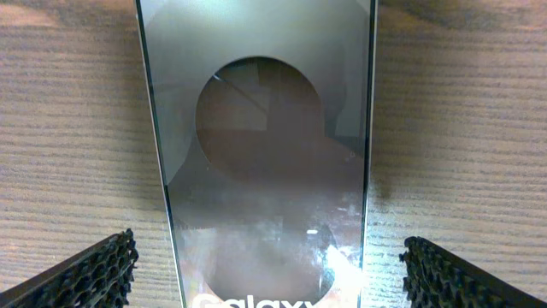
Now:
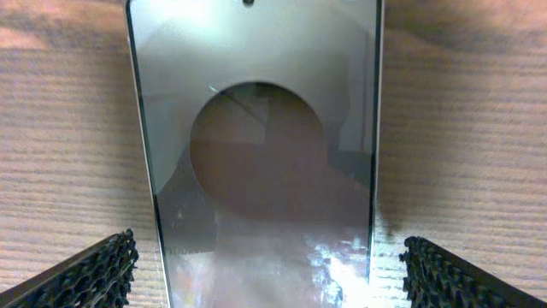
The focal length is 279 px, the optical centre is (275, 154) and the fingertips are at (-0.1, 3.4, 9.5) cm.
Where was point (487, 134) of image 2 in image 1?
[476, 108]
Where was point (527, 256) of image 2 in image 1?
[511, 224]
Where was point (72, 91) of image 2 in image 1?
[82, 67]
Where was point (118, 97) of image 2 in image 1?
[127, 74]
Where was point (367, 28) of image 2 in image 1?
[364, 6]
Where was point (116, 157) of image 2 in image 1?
[125, 131]
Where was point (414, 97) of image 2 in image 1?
[407, 72]
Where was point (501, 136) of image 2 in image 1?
[489, 109]
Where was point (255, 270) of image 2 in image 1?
[258, 237]
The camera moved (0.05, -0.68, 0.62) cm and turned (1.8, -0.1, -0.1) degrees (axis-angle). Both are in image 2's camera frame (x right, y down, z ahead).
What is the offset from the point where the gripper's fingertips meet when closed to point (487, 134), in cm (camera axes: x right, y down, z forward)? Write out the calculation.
Same point in image 1: (476, 108)
Lens distortion: small
Corrected for the turn = (476, 108) rotated by (-1.8, 0.1, 0.1) degrees = (476, 117)
Parallax in y = 117 - 134 = -17 px
Pixels from centre = 117 - 154 = -37 px
Depth = (focal length * move down - pixels from centre * move ahead) / parallax = (279 * (-0.68) - (-37) * 0.62) / (-17) = (-189.72 - (-22.94)) / (-17) = -166.78 / (-17) = 9.8 cm
Right of the camera = (x - centre x) * depth / focal length = (487 - 275) * 9.8 / 279 = 7.4 cm
Down from the camera = (y - centre y) * depth / focal length = (134 - 154) * 9.8 / 279 = -0.7 cm
Offset = (right, down, depth) - fingertips = (7.4, -0.7, 9.8) - (-0.1, 3.4, 9.5) = (7.5, -4.1, 0.3) cm
Would the fingertips close on that exact spot? no
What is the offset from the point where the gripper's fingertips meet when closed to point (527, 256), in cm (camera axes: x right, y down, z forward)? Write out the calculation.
Same point in image 1: (511, 224)
Lens distortion: small
Corrected for the turn = (511, 224) rotated by (-1.8, 0.1, 0.1) degrees = (514, 234)
Parallax in y = 234 - 256 = -22 px
Pixels from centre = 234 - 154 = 80 px
Depth = (focal length * move down - pixels from centre * move ahead) / parallax = (279 * (-0.68) - 80 * 0.62) / (-22) = (-189.72 - 49.6) / (-22) = -239.32 / (-22) = 10.9 cm
Right of the camera ~ 10.0 cm
Down from the camera ~ 4.0 cm
Offset = (right, down, depth) - fingertips = (10.0, 4.0, 10.9) - (-0.1, 3.4, 9.5) = (10.1, 0.6, 1.4) cm
Would the fingertips close on that exact spot? no
